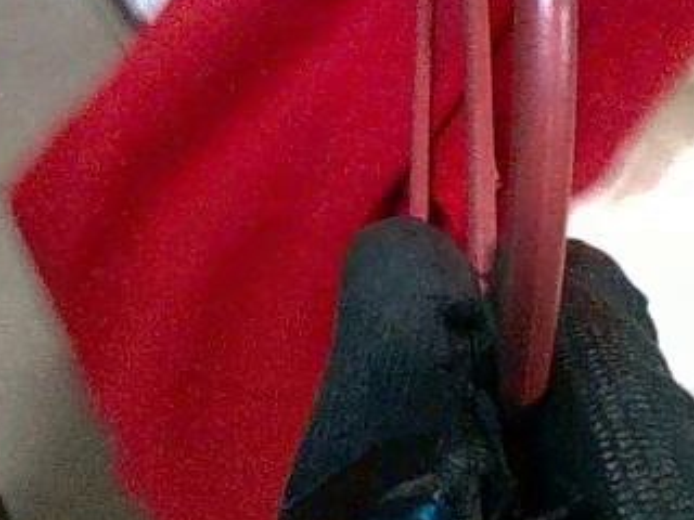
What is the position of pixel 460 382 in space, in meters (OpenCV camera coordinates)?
(0.008, 0.009, 0.064)

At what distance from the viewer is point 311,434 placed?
0.222 ft

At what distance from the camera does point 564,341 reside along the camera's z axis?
6.8 cm

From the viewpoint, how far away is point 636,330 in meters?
0.071

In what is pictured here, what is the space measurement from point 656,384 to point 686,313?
18.1cm

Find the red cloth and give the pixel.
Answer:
(267,111)

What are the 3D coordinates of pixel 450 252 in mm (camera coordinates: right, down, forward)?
(10, -1, 82)

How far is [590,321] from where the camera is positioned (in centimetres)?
7.0

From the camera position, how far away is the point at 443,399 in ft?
0.205

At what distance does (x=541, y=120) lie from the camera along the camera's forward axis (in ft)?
0.201

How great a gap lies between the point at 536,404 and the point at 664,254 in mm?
186

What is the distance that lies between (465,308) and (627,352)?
0.013 m

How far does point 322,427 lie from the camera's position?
0.219 feet

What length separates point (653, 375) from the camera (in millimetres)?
67
